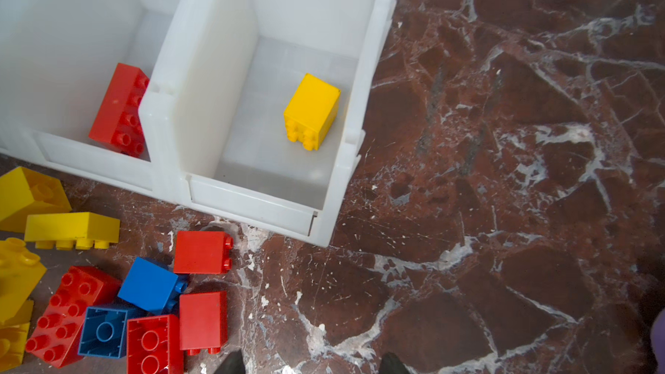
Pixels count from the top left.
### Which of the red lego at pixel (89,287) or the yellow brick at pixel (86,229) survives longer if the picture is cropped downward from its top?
the red lego

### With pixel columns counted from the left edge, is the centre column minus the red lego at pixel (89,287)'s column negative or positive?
positive

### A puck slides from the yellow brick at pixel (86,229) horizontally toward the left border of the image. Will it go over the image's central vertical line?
no

